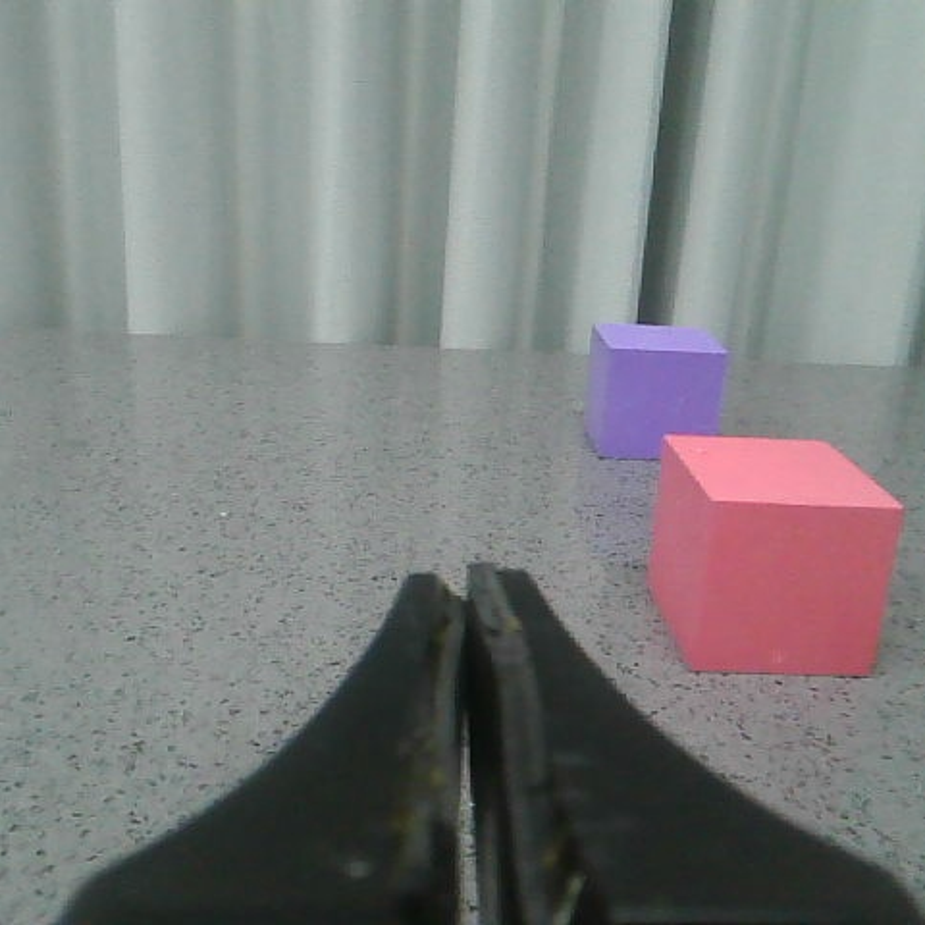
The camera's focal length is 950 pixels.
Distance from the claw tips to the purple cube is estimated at 379 millimetres.
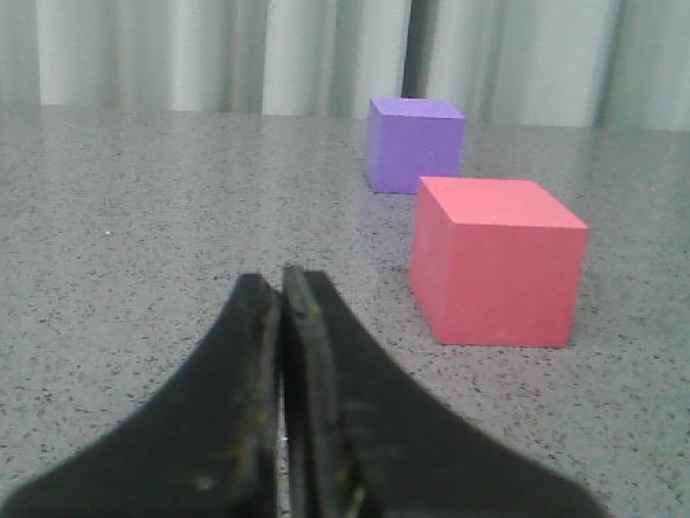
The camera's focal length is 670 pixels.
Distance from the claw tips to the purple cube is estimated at 379 millimetres.
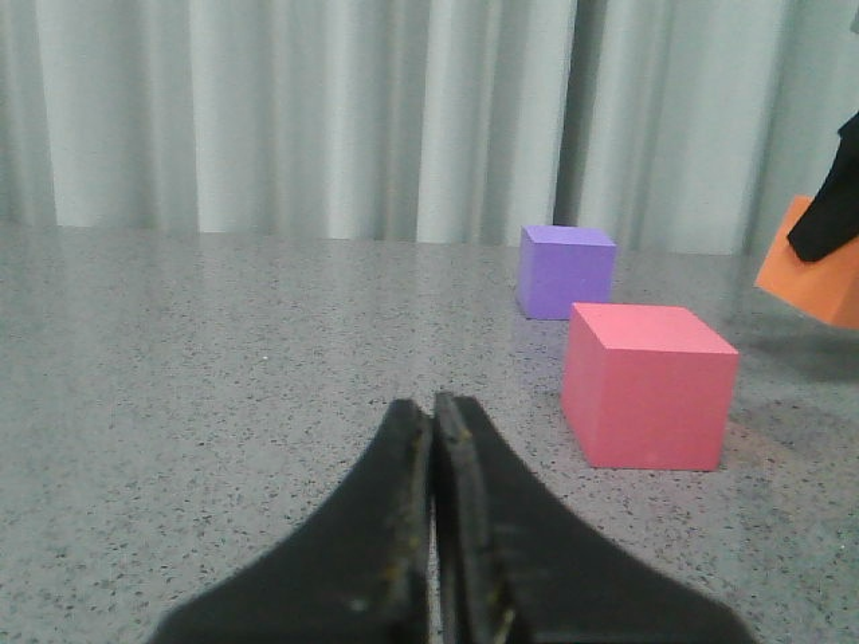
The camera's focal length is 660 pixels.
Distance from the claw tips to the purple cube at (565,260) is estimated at 379 millimetres.
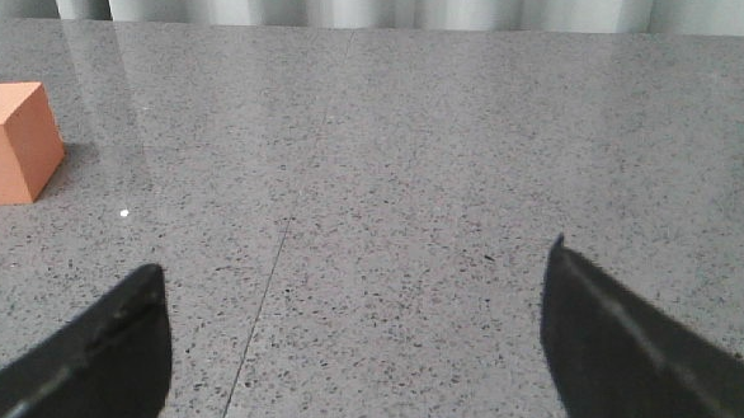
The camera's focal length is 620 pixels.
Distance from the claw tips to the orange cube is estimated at 354 millimetres.
